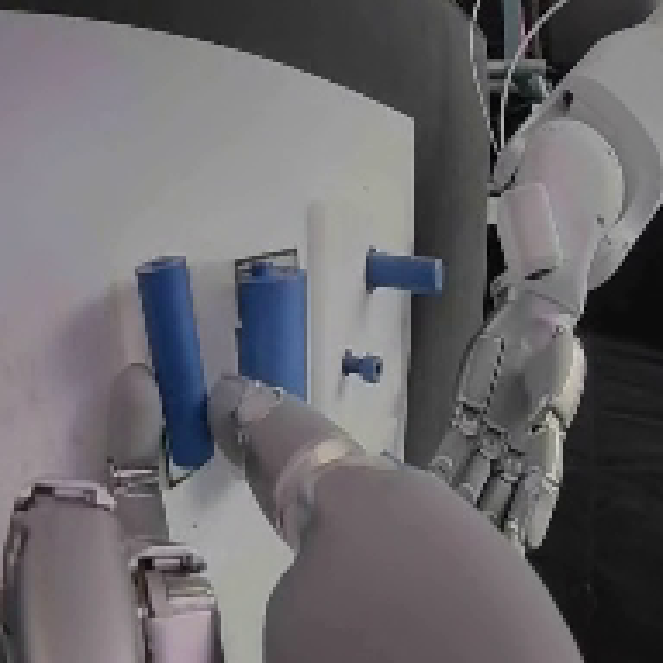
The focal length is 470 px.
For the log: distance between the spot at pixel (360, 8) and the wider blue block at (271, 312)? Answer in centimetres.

Close to 21.2 cm.

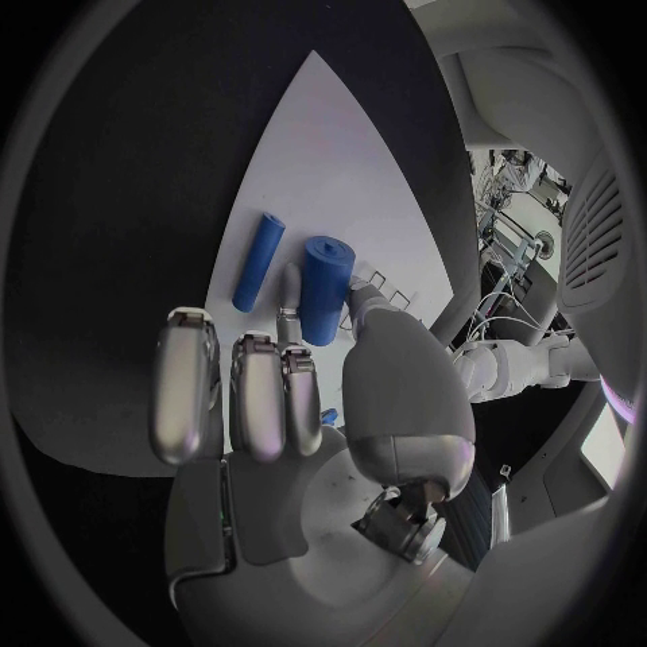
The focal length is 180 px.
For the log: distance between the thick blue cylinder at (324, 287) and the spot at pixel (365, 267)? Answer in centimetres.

Close to 6.5 cm.

